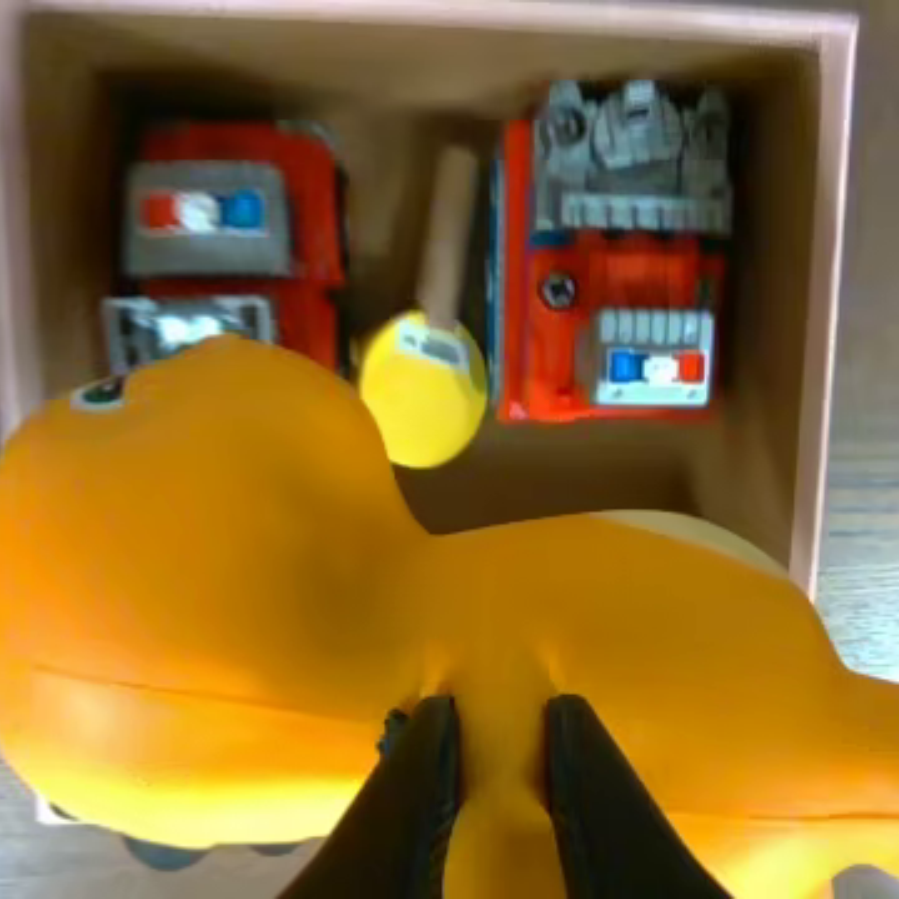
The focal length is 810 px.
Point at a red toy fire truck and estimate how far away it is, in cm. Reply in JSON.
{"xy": [613, 183], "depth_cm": 22.1}
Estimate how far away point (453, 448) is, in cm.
27.1
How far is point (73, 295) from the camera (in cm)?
19.9
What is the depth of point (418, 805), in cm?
6.8
